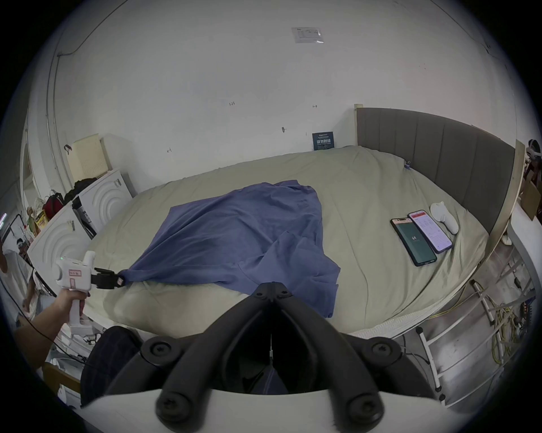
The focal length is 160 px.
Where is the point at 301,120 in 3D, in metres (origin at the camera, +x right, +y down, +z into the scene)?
(0.233, -0.739, 1.071)

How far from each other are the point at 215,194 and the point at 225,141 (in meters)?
0.646

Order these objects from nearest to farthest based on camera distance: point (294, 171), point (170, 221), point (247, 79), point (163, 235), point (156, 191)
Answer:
1. point (163, 235)
2. point (170, 221)
3. point (294, 171)
4. point (247, 79)
5. point (156, 191)

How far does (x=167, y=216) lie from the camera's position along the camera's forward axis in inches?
24.39

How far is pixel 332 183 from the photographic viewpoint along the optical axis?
1.945 ft

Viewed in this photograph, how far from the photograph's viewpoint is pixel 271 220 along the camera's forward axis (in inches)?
18.17

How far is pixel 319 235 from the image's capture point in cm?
38.2

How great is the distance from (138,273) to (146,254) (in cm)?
9.2

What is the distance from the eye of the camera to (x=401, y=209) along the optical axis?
394 mm

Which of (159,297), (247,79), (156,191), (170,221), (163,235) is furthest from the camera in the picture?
(156,191)

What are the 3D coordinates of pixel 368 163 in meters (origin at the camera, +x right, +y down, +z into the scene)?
(0.493, -0.271, 0.685)

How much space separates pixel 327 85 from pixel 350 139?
0.485m

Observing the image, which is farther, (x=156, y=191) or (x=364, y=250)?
(x=156, y=191)

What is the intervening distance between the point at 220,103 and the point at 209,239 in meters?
1.084

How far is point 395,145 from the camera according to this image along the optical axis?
0.633m

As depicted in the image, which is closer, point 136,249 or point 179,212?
point 136,249

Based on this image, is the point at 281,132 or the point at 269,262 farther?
the point at 281,132

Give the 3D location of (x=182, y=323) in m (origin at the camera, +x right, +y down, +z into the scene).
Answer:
(-0.181, 0.219, 0.248)

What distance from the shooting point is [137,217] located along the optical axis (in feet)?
2.376

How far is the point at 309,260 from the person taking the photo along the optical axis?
0.302 metres

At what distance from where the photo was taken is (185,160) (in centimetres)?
119.8

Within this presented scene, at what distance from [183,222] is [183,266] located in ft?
0.722

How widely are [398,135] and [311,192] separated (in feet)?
2.036
